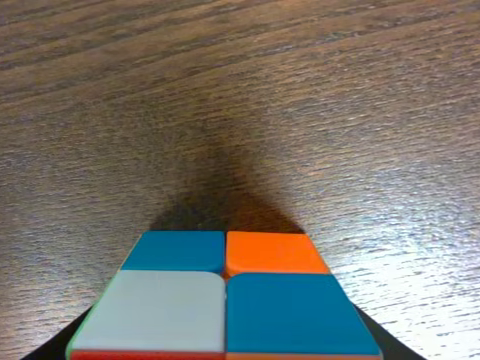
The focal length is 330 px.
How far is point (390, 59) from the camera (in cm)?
8.8
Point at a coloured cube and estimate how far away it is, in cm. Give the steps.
Pixel: (293, 320)
Edge pixels: (226, 316), (358, 316)
Apparent span = 358 − 226 = 132 px
Physical span ≈ 2.6 cm
Distance from the camera = focal length × physical span ÷ apparent span = 330 × 2.6 ÷ 132 = 6.5 cm
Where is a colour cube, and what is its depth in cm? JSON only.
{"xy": [175, 313], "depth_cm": 6.3}
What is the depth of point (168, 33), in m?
0.09
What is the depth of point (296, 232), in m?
0.10
